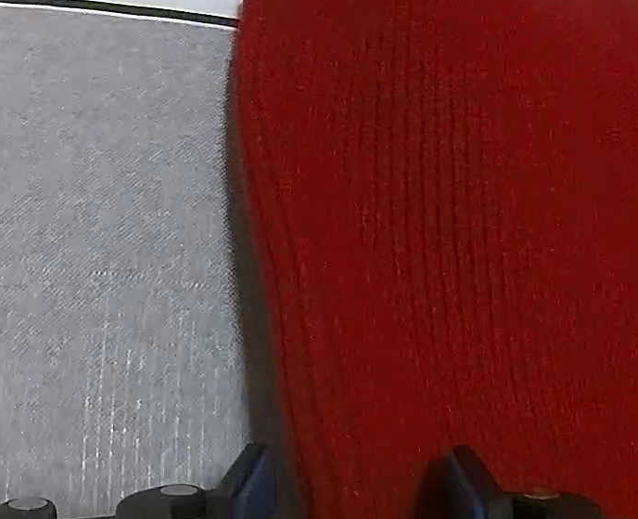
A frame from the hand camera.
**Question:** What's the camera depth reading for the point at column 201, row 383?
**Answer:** approx. 216 millimetres

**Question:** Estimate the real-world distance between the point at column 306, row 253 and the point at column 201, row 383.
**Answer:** approx. 60 millimetres

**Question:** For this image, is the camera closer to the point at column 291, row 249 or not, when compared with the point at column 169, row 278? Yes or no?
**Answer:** yes

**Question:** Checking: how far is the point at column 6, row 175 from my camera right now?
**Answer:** approx. 222 millimetres

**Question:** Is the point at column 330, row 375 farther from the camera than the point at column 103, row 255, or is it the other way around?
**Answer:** the point at column 103, row 255

